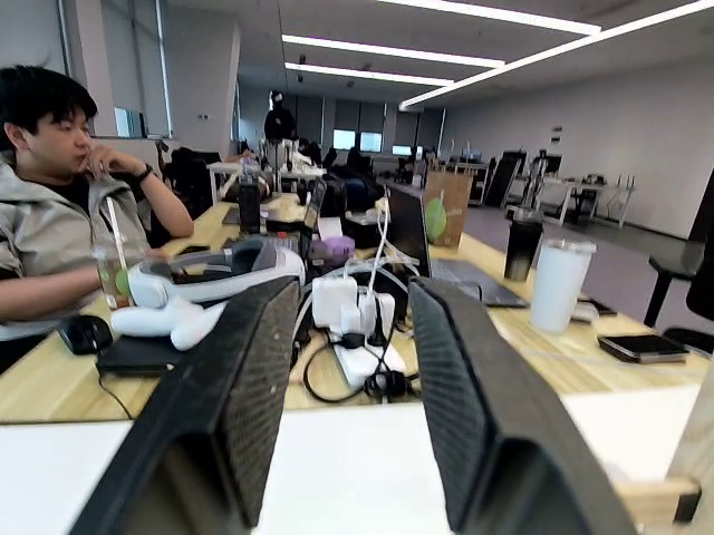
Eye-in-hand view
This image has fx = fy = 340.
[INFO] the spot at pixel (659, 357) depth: 60.4 cm
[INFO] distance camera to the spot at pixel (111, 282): 59.6 cm
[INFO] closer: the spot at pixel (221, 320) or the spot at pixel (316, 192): the spot at pixel (221, 320)
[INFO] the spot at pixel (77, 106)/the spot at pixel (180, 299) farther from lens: the spot at pixel (77, 106)
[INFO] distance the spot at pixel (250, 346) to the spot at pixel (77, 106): 109.7 cm
